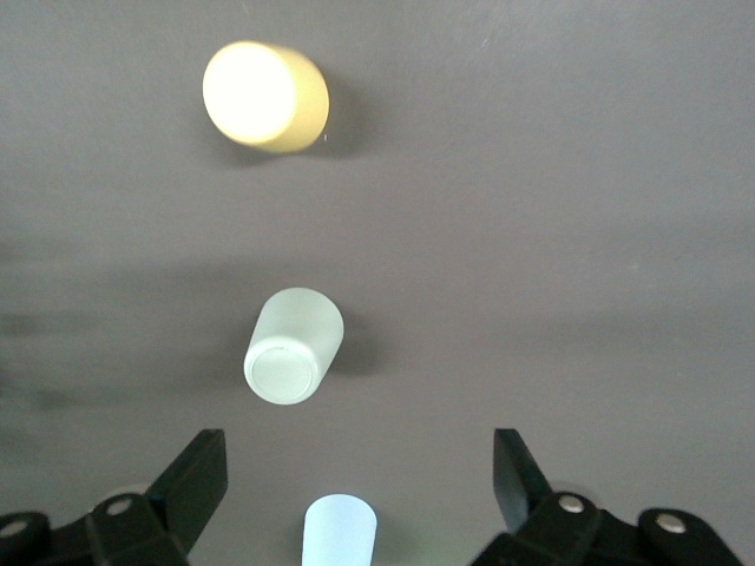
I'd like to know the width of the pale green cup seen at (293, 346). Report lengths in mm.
64

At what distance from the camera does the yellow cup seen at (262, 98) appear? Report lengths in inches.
10.7

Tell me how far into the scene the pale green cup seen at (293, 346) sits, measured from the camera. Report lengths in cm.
31.5

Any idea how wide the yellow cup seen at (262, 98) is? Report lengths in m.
0.062

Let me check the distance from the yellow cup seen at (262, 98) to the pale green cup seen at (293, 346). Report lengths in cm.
16.0

